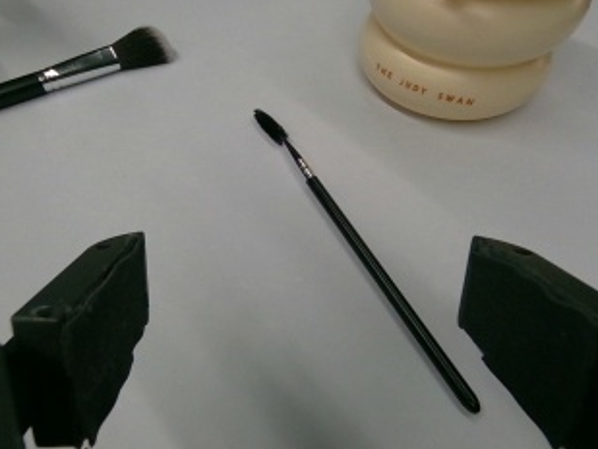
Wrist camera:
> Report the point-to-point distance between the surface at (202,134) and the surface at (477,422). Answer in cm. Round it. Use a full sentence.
The distance of the surface at (202,134) from the surface at (477,422) is about 18 centimeters.
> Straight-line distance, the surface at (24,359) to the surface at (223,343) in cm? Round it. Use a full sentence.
The distance of the surface at (24,359) from the surface at (223,343) is about 10 centimeters.
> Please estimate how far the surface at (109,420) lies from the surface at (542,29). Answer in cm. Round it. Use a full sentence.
The segment joining the surface at (109,420) and the surface at (542,29) has a length of 23 centimeters.
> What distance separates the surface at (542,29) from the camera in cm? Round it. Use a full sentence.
Measured from the camera, the surface at (542,29) is 19 centimeters away.
